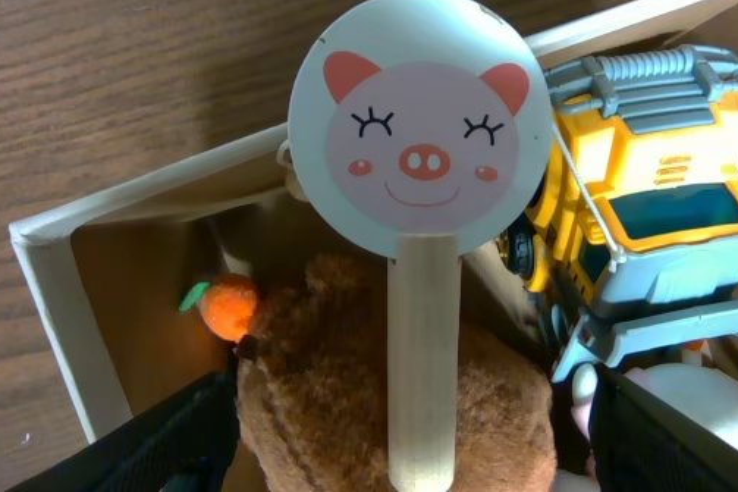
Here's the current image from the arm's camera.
[request] If you guide a person facing the camera toward the yellow truck by clock directions, with 12 straight ahead, is it closer to 9 o'clock or 3 o'clock?
(A) 3 o'clock (B) 9 o'clock
[reply] (B)
[request] Would pushing the yellow truck to the right, as seen from the camera, move it toward the brown plush?
(A) no (B) yes
[reply] (A)
